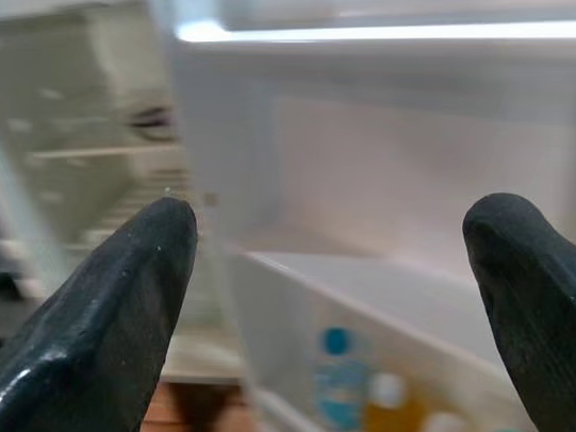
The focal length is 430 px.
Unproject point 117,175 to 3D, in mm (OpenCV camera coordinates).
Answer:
(-354, -86, 912)

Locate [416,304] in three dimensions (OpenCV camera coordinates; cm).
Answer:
(10.2, 7.0, 34.1)

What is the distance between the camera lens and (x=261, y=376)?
54.1 centimetres

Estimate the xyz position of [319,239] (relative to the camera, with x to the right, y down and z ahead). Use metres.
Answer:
(0.032, 0.023, 0.430)

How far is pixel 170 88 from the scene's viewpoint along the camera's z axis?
1.159ft

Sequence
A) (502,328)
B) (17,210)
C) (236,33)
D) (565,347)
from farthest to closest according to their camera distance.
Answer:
(17,210), (236,33), (502,328), (565,347)

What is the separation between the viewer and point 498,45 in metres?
0.190

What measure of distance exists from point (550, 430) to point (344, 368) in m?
0.414

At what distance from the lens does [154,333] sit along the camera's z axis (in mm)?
79

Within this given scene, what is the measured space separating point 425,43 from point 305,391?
43.6 centimetres

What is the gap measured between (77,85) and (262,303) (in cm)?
60.0

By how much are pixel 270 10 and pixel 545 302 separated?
0.301m

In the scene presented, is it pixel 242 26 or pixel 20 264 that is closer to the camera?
pixel 242 26

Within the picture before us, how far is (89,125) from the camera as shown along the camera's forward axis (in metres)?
0.741

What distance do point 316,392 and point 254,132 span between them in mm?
312

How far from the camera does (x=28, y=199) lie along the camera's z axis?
0.707 m

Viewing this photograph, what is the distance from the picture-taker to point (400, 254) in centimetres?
37.0

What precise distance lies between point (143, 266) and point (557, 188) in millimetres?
268

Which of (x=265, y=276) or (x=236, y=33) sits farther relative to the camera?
(x=265, y=276)

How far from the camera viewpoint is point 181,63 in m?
0.348

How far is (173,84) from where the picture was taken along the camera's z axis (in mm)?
352

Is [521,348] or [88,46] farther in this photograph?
[88,46]

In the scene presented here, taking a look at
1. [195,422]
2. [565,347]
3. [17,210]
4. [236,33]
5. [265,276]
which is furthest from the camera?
[195,422]
